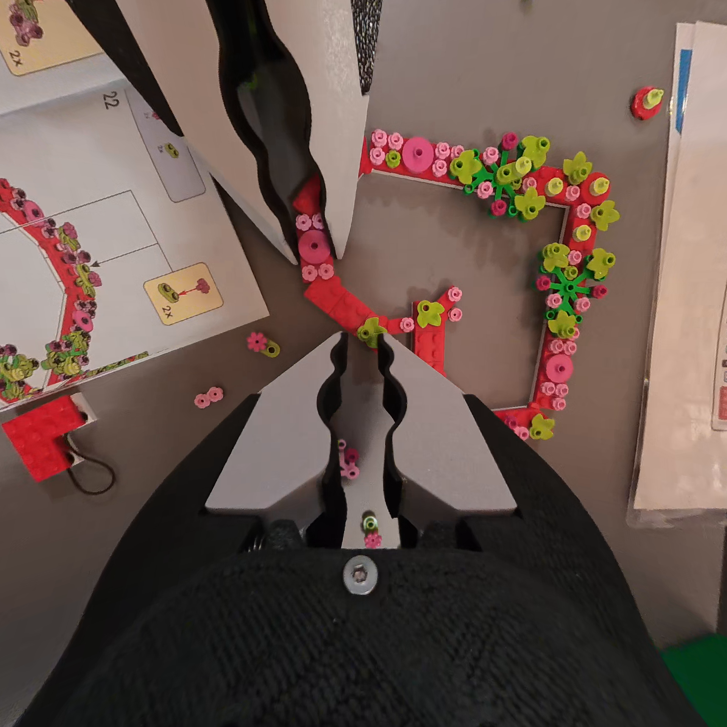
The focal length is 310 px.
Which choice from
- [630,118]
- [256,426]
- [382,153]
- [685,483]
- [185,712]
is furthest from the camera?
[685,483]

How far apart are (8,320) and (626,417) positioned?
0.34 meters

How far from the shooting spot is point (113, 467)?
0.528ft

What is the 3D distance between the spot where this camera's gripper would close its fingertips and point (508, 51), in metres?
0.17

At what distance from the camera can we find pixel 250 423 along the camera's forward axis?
0.280ft

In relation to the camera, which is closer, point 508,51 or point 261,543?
point 261,543

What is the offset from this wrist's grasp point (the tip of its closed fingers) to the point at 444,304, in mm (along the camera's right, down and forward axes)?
(44, -18, 10)

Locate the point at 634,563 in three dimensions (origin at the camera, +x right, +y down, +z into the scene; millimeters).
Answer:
(177, 131, 199)

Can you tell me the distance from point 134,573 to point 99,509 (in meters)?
0.15

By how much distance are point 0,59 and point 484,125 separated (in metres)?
0.23

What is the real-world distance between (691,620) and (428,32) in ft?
1.30

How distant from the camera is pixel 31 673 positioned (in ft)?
0.55

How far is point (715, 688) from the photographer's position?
18.1 centimetres

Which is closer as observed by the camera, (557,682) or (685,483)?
(557,682)

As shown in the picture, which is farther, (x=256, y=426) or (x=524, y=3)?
(x=524, y=3)

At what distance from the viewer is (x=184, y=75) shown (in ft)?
0.32

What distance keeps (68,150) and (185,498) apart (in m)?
0.17

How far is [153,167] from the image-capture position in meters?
0.14

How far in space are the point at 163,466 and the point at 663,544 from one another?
1.026 feet

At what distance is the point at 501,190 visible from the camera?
156 mm

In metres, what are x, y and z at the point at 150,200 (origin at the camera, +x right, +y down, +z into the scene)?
(-0.101, -0.078, 0.145)

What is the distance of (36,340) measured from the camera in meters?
0.15

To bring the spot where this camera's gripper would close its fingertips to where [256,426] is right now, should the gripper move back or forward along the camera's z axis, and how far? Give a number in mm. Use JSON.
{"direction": "back", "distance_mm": 69}

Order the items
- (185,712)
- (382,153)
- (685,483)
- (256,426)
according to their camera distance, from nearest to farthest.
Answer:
(185,712), (256,426), (382,153), (685,483)

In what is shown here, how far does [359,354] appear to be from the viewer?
0.17 metres

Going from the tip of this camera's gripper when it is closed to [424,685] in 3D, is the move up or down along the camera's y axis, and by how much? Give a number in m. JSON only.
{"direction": "down", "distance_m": 0.055}

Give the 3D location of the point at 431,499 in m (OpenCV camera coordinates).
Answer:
(0.015, 0.029, 0.066)
